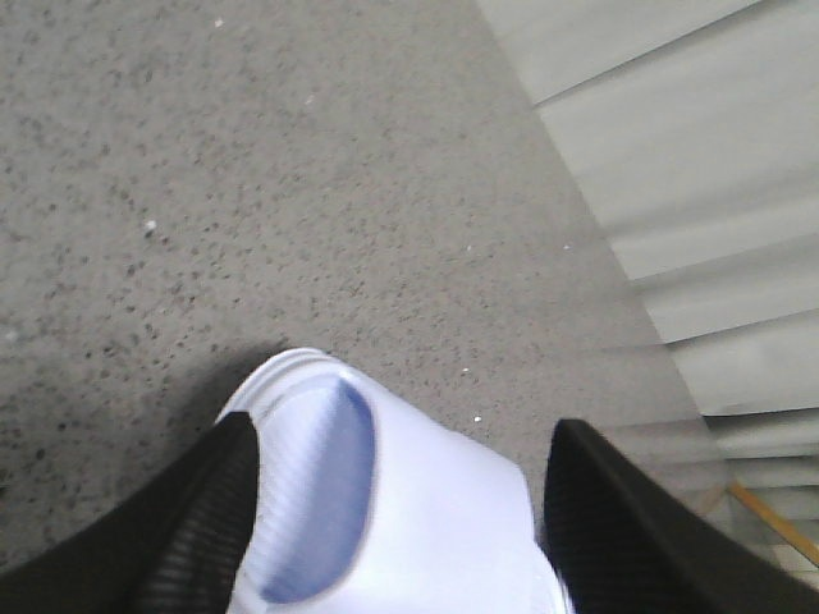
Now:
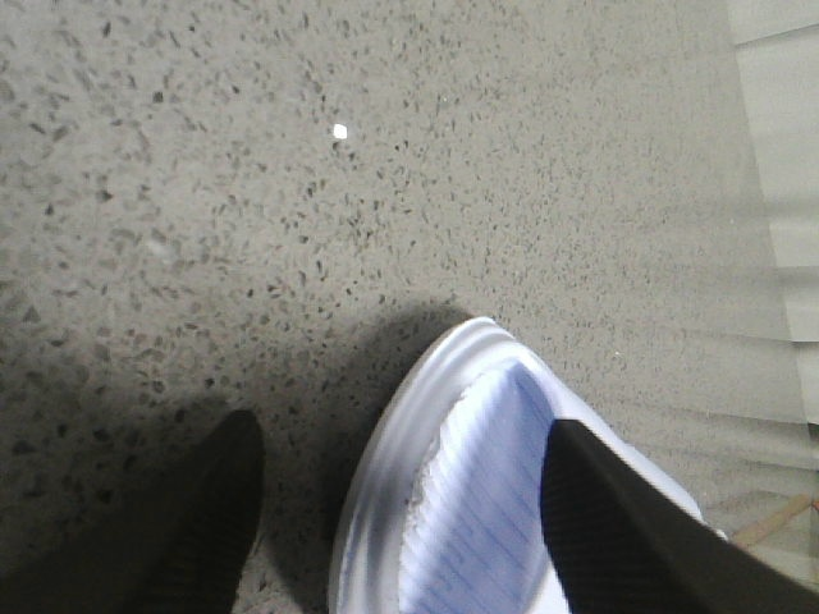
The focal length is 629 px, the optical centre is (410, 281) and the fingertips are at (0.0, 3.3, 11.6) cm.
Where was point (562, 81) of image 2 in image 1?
[359, 159]
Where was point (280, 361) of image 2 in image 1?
[125, 405]
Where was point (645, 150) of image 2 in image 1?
[457, 201]
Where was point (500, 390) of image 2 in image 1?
[327, 401]
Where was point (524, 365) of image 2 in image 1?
[342, 377]
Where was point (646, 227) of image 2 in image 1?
[473, 262]
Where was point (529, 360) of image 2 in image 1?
[348, 374]
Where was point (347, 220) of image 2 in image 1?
[169, 290]
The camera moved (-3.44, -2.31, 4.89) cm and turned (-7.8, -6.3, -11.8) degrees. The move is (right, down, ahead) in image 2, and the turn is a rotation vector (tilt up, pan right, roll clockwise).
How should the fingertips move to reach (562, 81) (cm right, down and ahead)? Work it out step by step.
In image 1: (359, 159)
Lens distortion: small
With the camera's turn undone = (359, 159) rotated by (7.8, 6.3, 11.8) degrees = (463, 67)
Parallax in x = 463 - 562 = -99 px
Pixels from centre = 463 - 410 = 53 px
Depth = (focal length * move right - pixels from centre * move ahead) / parallax = (629 * (-3.44) - 53 * 4.89) / (-99) = (-2163.76 - 259.17) / (-99) = -2422.93 / (-99) = 24.5 cm
Right of the camera = (x - centre x) * depth / focal length = (562 - 410) * 24.5 / 629 = 5.9 cm
Down from the camera = (y - centre y) * depth / focal length = (81 - 281) * 24.5 / 629 = -7.8 cm
Offset = (right, down, depth) - fingertips = (5.9, -7.8, 24.5) - (0.0, 3.3, 11.6) = (5.9, -11.1, 12.9) cm
If I closed now, would that point be between the fingertips? no
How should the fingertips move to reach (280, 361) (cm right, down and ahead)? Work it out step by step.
In image 1: (125, 405)
Lens distortion: small
With the camera's turn undone = (125, 405) rotated by (7.8, 6.3, 11.8) degrees = (197, 265)
Parallax in y = 265 - 361 = -96 px
Pixels from centre = 265 - 281 = -16 px
Depth = (focal length * move down - pixels from centre * move ahead) / parallax = (629 * (-2.31) - (-16) * 4.89) / (-96) = (-1452.99 - (-78.24)) / (-96) = -1374.75 / (-96) = 14.3 cm
Right of the camera = (x - centre x) * depth / focal length = (280 - 410) * 14.3 / 629 = -3.0 cm
Down from the camera = (y - centre y) * depth / focal length = (361 - 281) * 14.3 / 629 = 1.8 cm
Offset = (right, down, depth) - fingertips = (-3.0, 1.8, 14.3) - (0.0, 3.3, 11.6) = (-3.0, -1.5, 2.7) cm
If I closed now, would that point be between the fingertips? no
